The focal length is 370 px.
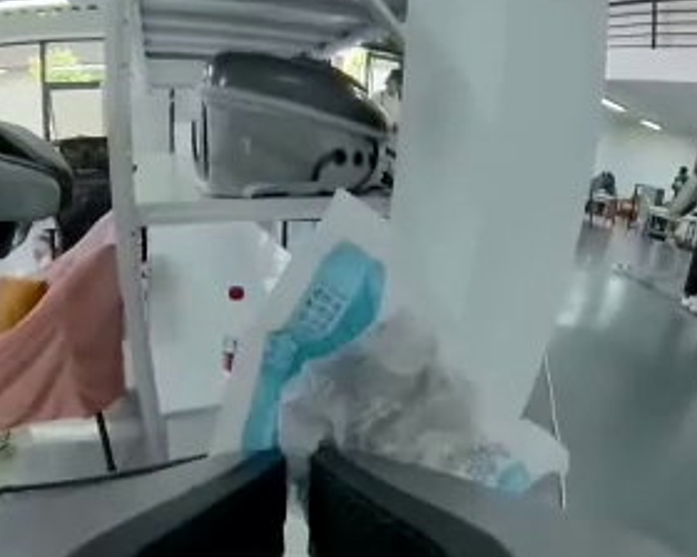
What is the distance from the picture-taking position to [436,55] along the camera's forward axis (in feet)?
1.67

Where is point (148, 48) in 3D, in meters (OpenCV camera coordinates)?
(-0.677, -0.804, 1.066)

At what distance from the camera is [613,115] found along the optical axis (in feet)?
20.10

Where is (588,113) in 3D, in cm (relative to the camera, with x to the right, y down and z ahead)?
(38.8, -26.0, 52.8)

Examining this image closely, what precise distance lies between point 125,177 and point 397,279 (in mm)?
524

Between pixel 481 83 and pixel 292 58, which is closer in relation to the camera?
pixel 481 83

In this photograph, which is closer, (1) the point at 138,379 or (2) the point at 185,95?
(1) the point at 138,379

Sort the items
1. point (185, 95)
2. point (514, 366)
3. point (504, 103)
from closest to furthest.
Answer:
point (504, 103) → point (514, 366) → point (185, 95)

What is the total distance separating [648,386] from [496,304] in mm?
1567

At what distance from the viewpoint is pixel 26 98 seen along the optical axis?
3869mm

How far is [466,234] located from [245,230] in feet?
5.37

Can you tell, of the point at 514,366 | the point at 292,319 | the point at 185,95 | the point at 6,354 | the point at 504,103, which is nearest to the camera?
the point at 292,319

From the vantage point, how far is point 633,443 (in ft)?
3.77

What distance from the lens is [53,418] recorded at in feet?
3.19

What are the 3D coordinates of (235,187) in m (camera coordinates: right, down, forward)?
(-0.196, -0.160, 0.626)

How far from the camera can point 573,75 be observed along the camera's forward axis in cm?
48.6

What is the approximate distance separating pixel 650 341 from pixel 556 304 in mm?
1924

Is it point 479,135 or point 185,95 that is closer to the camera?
point 479,135

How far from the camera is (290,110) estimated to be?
1.999 ft

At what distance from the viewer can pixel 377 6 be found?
562 mm

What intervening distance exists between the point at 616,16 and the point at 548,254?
751.0 cm

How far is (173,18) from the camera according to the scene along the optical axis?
797mm
